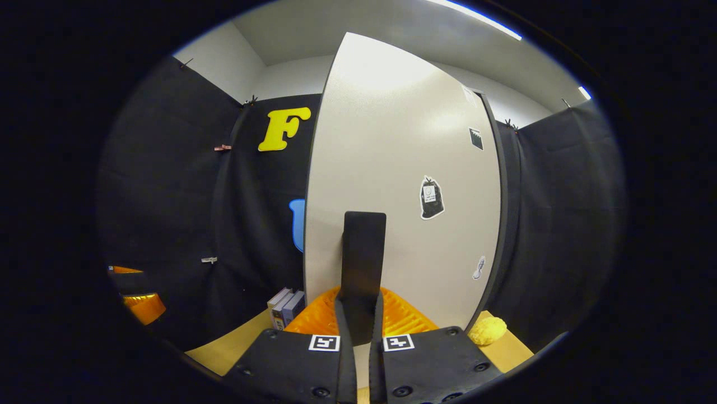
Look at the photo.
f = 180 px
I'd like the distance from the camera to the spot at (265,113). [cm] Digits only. 83.4
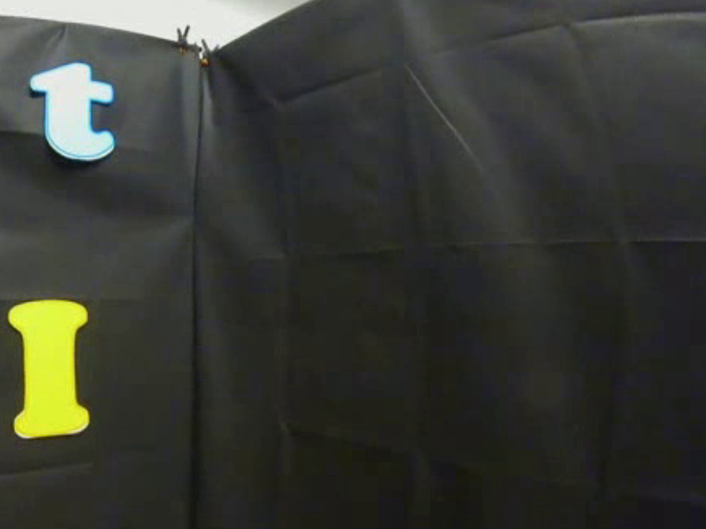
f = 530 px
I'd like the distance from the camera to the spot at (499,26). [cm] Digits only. 75.6
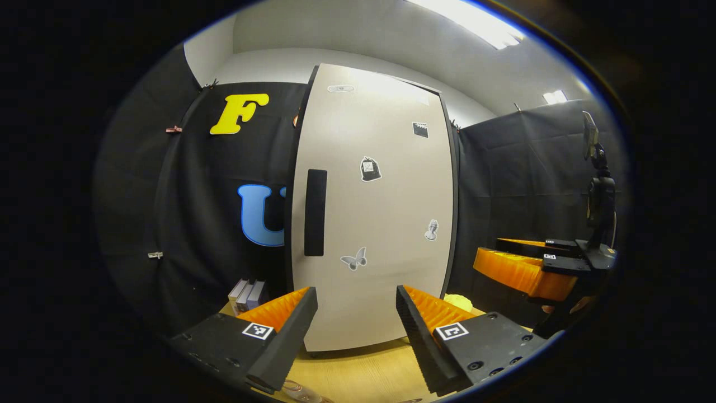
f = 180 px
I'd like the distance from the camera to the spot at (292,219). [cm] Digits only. 31.0
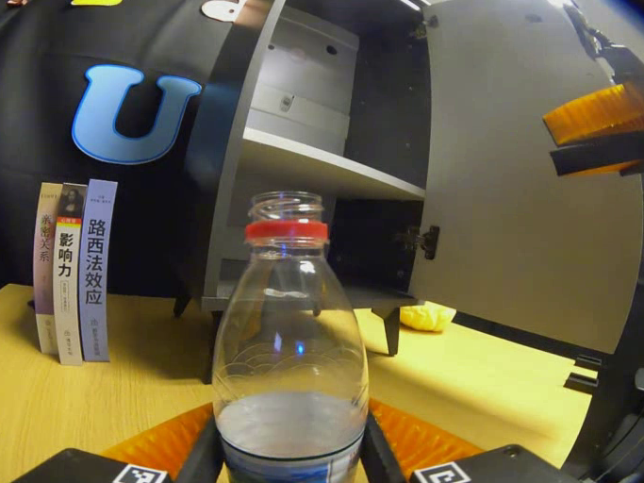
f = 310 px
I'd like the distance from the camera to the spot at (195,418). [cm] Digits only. 10.3
